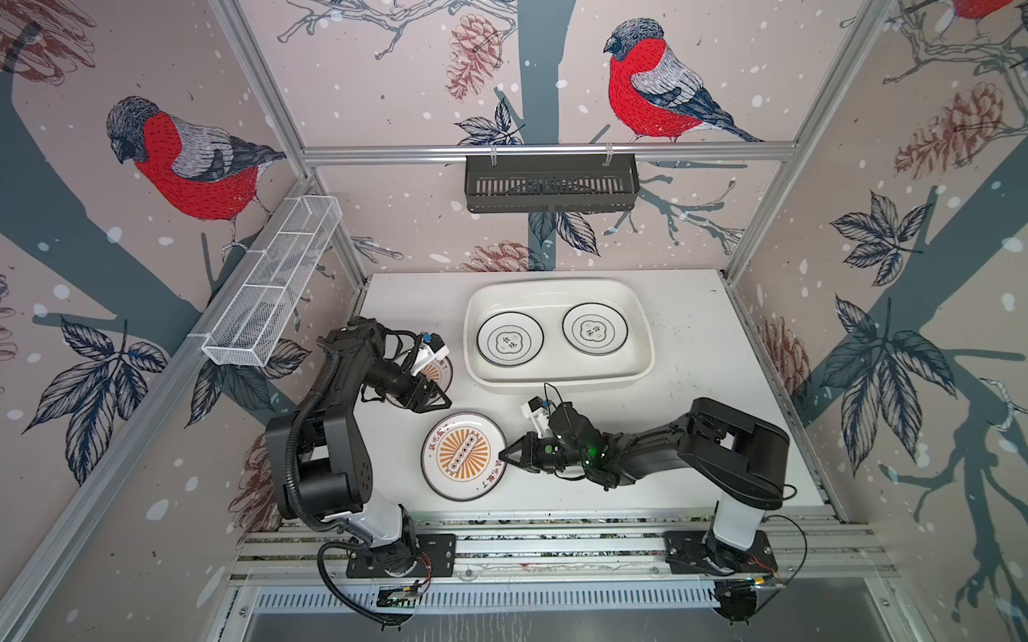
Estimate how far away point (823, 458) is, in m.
0.904
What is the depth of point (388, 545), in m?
0.636
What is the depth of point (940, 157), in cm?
60.8
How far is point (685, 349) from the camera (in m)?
1.073
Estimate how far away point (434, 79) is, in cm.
85.6
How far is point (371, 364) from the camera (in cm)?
63.8
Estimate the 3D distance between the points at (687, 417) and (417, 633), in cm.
60.2
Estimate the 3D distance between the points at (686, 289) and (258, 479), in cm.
119.9
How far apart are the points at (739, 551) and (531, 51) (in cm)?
100.7
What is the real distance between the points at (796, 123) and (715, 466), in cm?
85.8
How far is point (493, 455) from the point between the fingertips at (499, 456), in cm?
1.5
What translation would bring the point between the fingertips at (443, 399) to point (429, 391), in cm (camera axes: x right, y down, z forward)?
-1.0, -3.5, -8.4
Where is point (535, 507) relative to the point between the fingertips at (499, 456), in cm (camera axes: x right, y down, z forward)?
7.5, 10.4, -0.8
